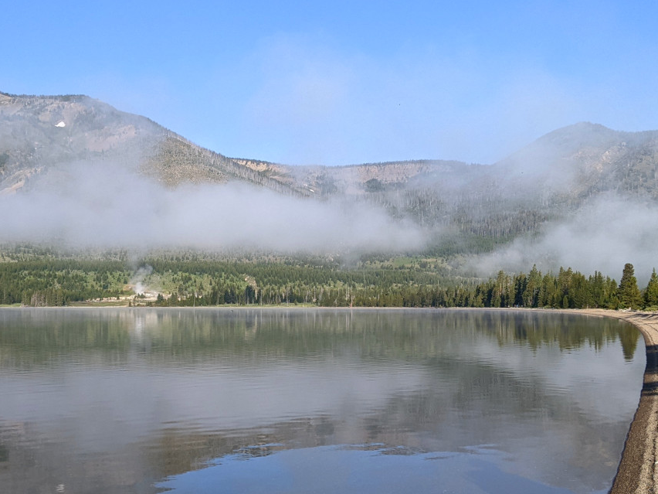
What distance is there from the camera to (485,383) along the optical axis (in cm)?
4148

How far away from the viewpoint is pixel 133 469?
68.0ft

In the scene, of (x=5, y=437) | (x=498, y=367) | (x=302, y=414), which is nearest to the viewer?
(x=5, y=437)

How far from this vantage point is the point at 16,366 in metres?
49.0

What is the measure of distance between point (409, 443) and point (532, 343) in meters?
54.2

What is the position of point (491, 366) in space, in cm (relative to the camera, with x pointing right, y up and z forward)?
(1052, -782, 5096)

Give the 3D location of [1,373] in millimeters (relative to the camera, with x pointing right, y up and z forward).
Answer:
(-19768, -7611, 45239)

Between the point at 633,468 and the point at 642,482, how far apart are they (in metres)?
1.81

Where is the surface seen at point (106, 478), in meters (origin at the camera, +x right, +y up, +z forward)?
(-5.77, -6.00, 19.69)

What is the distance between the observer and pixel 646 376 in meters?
43.4

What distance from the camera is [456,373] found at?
4607 cm

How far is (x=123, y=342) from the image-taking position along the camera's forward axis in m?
77.7

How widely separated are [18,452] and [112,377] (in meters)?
21.1

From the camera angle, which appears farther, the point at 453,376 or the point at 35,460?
the point at 453,376

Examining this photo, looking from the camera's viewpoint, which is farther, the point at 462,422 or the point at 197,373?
the point at 197,373

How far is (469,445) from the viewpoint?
24308 millimetres

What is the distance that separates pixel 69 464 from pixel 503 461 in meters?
12.2

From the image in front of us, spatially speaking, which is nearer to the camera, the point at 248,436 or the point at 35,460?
the point at 35,460

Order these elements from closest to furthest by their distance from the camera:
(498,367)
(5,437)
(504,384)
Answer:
(5,437)
(504,384)
(498,367)

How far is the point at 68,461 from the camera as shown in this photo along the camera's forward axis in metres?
21.7

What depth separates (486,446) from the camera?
2415 cm

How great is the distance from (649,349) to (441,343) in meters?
18.3

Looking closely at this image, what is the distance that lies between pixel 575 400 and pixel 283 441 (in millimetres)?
15513
